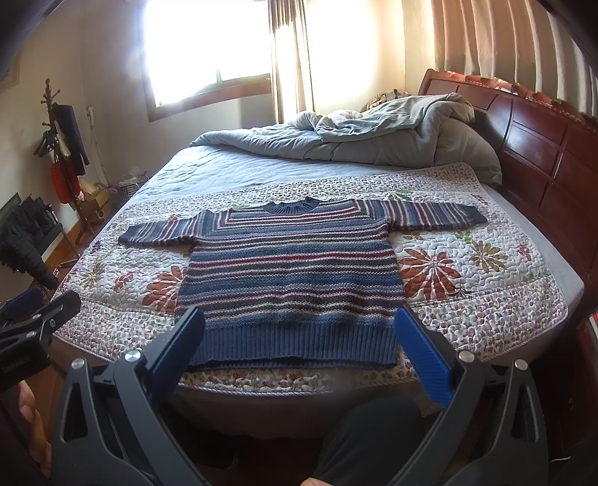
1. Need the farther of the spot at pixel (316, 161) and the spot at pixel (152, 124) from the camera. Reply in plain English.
The spot at pixel (152, 124), I'd say.
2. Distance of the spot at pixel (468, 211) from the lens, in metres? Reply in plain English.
0.633 m from the camera.
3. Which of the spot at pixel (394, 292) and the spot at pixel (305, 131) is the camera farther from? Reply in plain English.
It's the spot at pixel (305, 131).
